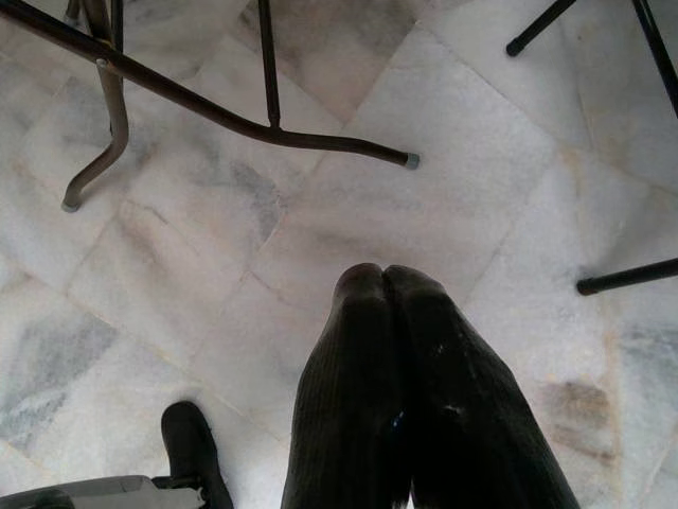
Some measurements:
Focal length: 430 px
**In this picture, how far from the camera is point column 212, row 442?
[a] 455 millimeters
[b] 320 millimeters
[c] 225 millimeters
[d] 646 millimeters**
d

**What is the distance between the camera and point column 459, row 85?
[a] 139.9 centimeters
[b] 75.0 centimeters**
b

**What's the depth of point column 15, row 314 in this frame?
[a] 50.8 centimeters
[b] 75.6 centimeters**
b

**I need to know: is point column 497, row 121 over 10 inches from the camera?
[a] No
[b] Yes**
b

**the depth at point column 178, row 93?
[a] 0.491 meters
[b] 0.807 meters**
a

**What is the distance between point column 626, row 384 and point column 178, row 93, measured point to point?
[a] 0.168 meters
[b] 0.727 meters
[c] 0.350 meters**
b

